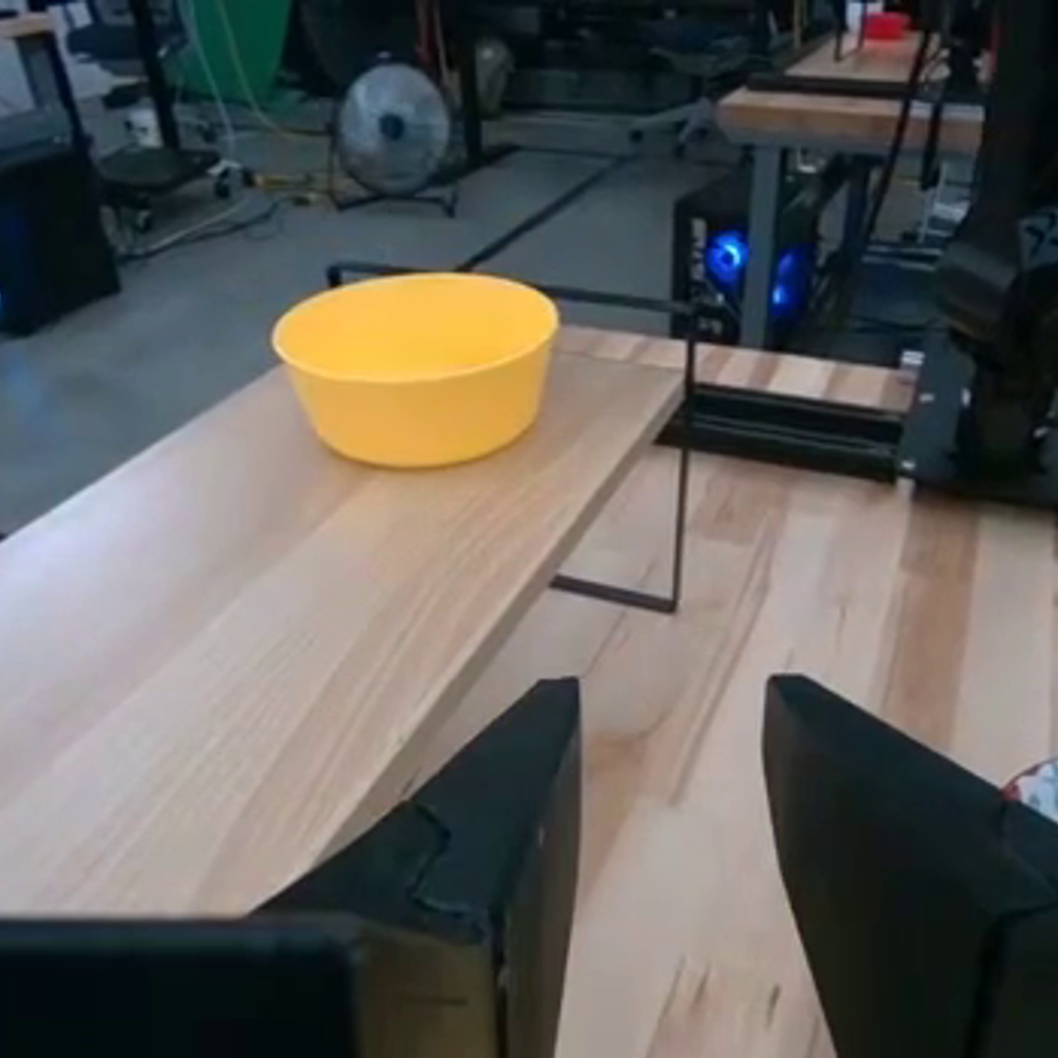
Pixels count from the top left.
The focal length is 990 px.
Question: How far from the camera would you say the plain yellow bowl is? Reply in plain English.
Answer: Maybe 0.438 m.

Question: For the plain yellow bowl, is its width over 0.054 m?
Answer: Yes

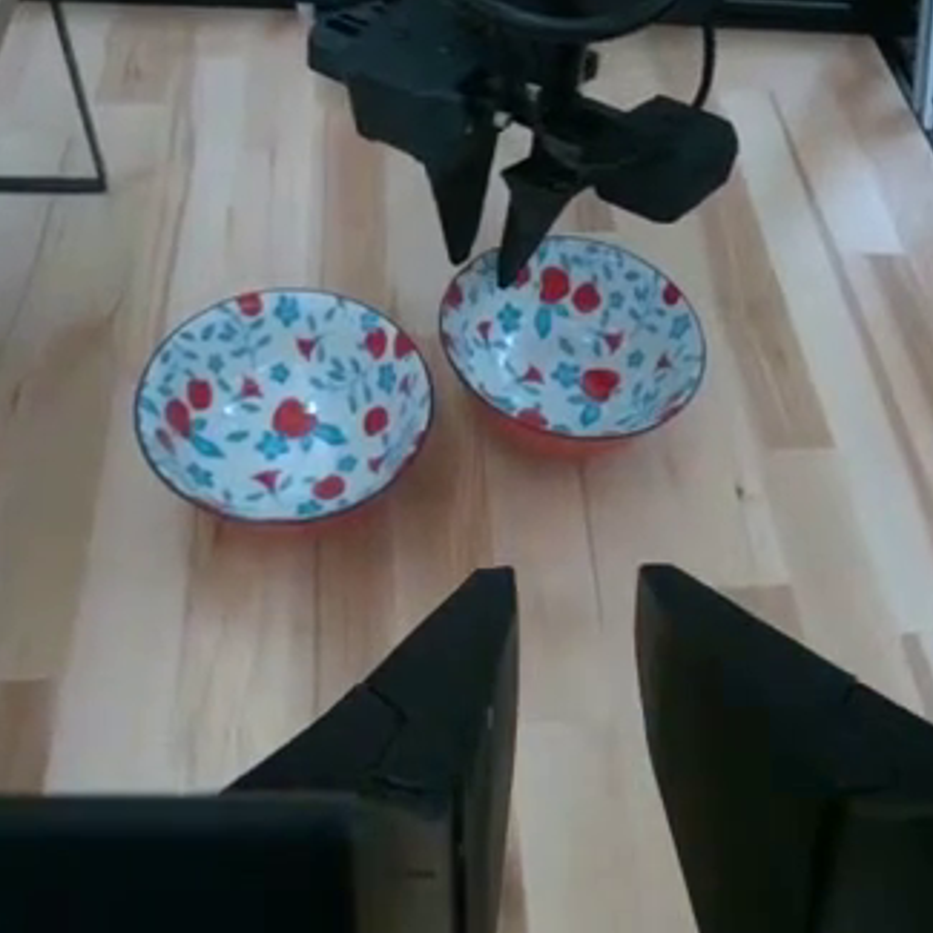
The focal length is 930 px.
Question: How far from the camera would you say the patterned bowl seen at (285, 409) is? Reply in plain English.
Answer: Maybe 0.431 m.

Question: For the patterned bowl seen at (285, 409), is its width over 0.08 m?
Answer: Yes

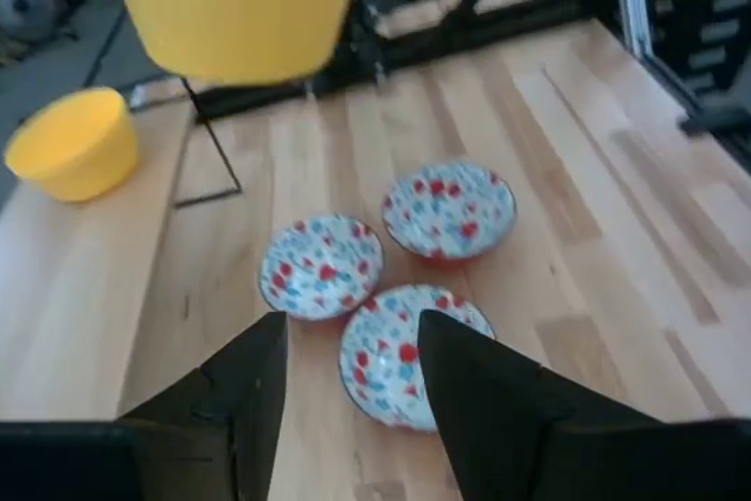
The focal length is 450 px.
Question: How far from the camera would you say the floral mini bowl seen at (449, 206) is? Reply in plain English.
Answer: Maybe 0.470 m.

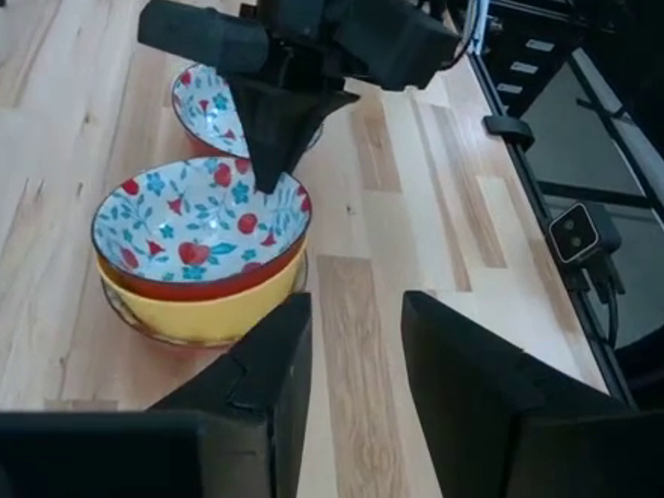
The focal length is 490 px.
Question: How far from the camera would you say the patterned bowl seen at (198, 236) is? Reply in plain English.
Answer: Maybe 0.312 m.

